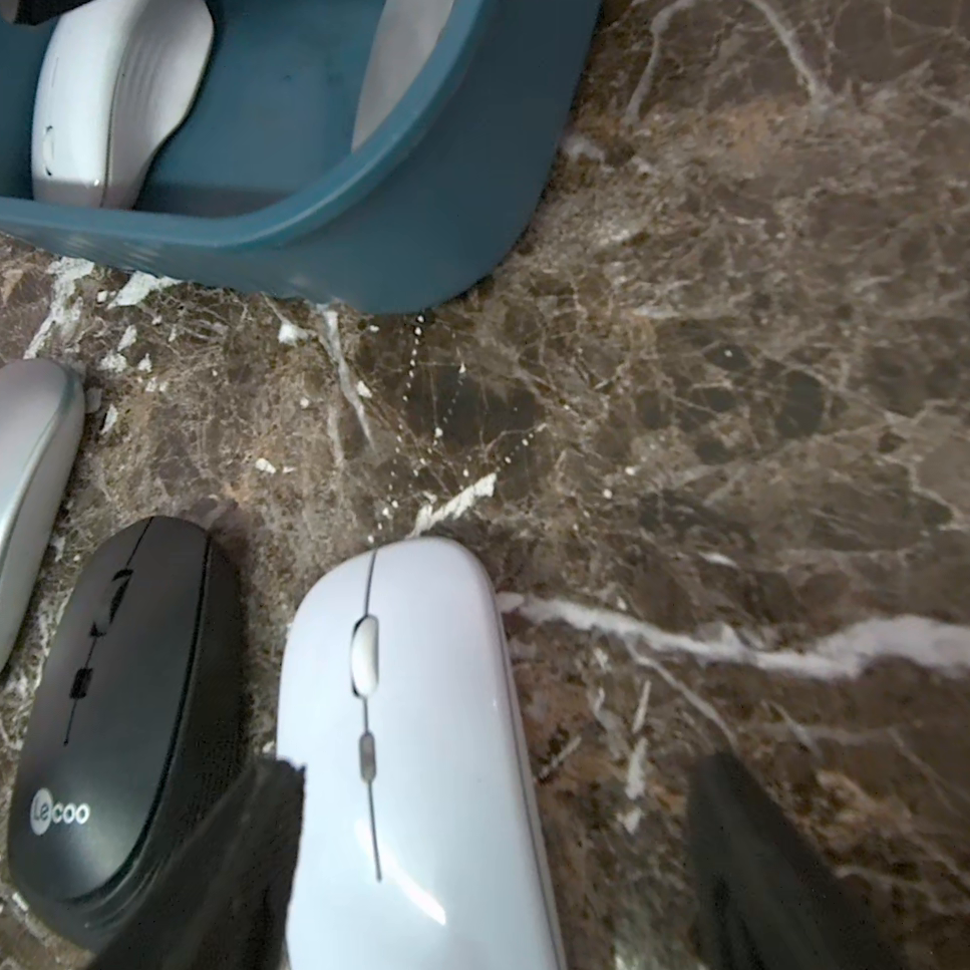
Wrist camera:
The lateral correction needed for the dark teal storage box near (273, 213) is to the left.
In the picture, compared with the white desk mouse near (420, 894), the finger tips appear higher.
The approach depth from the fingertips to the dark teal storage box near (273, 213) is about 6 cm.
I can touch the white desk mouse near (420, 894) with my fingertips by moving 1 cm left, 4 cm down and 1 cm forward.
